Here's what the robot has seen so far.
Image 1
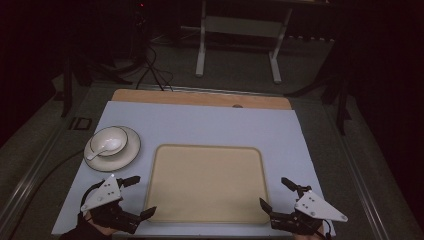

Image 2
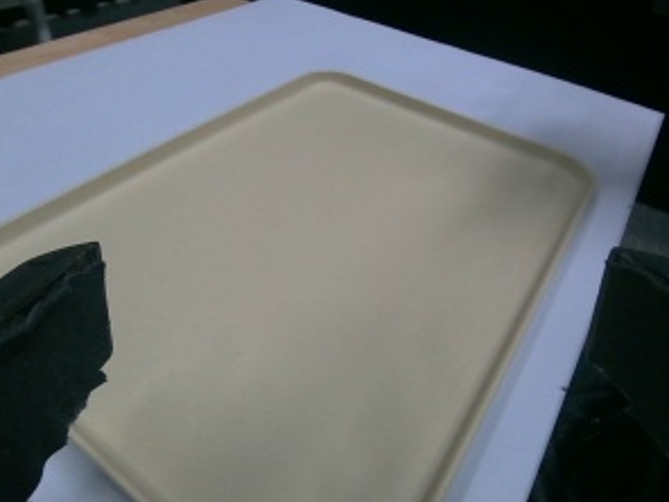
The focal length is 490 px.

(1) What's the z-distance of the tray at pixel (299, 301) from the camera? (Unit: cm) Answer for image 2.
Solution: around 26.6 centimetres
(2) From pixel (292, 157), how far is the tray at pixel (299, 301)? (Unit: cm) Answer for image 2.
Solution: around 14.3 centimetres
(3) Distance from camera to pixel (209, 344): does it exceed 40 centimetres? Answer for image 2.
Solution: no
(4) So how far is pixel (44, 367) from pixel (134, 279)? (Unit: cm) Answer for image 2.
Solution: around 20.5 centimetres
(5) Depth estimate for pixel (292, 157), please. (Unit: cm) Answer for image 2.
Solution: around 37.0 centimetres
